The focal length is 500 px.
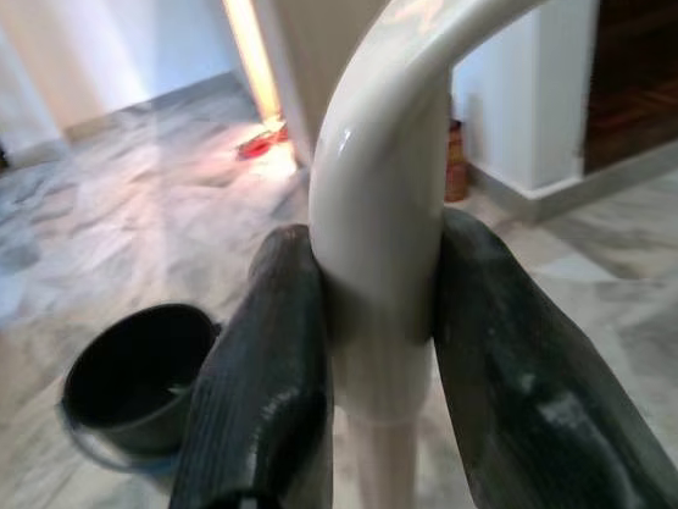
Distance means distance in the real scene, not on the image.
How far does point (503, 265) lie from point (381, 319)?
0.021 meters

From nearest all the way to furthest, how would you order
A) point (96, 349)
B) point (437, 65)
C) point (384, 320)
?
point (437, 65) < point (384, 320) < point (96, 349)

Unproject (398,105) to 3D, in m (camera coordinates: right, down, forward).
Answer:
(0.007, -0.018, 0.061)

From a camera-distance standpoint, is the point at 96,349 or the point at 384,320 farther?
the point at 96,349

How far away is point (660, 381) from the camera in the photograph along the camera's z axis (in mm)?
876

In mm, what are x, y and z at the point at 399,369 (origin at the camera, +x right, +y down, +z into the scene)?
(11, 21, 91)

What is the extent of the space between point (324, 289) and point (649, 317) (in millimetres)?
1082

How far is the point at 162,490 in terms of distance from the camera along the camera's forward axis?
88.7 centimetres

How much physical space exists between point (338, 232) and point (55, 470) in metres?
1.167

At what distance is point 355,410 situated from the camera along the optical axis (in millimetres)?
104

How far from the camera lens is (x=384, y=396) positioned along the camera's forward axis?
98 millimetres

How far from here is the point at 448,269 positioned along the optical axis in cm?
7.4

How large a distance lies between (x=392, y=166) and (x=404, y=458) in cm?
8.8

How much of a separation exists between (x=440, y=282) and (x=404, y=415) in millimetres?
41

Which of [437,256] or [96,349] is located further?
[96,349]

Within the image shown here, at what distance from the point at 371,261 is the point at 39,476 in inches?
46.57

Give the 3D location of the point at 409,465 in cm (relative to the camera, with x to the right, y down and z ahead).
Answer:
(1.9, 5.7, 13.6)

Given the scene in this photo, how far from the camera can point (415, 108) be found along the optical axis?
0.063 metres

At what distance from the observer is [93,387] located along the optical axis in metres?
0.862

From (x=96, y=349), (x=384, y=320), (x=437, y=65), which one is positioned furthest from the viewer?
(x=96, y=349)

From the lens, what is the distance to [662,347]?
92.0 centimetres

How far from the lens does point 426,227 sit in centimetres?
7.3
